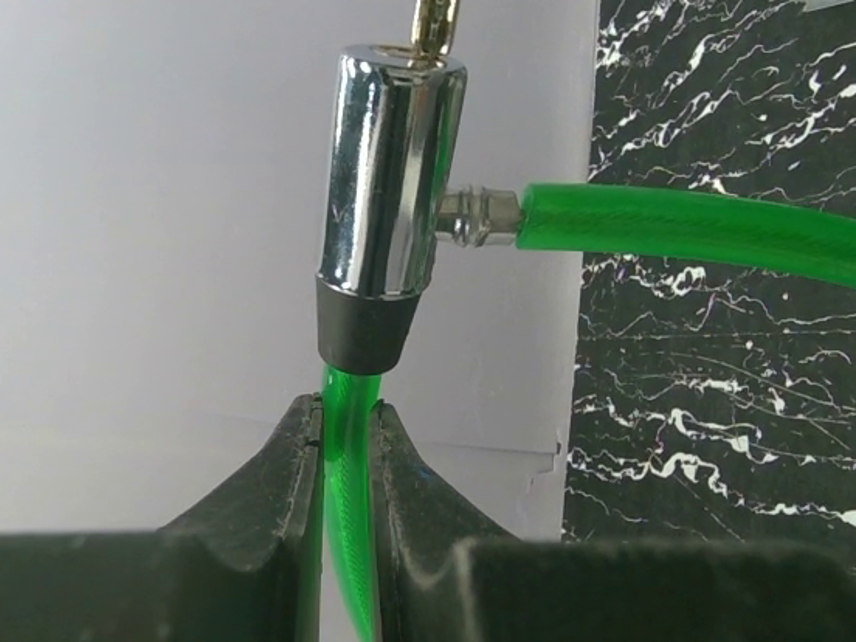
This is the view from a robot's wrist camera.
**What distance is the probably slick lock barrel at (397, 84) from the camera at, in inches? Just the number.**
4.0

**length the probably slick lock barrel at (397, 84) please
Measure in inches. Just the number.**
2.3

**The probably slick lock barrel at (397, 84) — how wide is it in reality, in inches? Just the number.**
0.7

